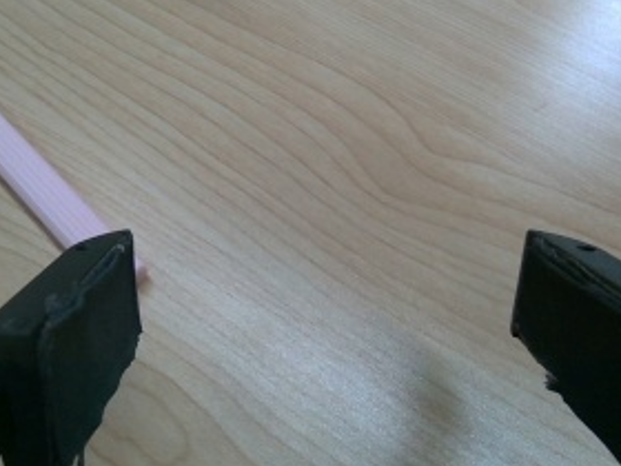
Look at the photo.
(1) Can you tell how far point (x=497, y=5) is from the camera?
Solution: 214 millimeters
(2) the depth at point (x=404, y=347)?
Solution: 127 millimeters
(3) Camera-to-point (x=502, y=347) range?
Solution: 130 millimeters
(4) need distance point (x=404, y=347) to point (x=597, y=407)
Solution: 54 millimeters
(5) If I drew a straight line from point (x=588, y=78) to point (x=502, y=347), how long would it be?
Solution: 124 millimeters
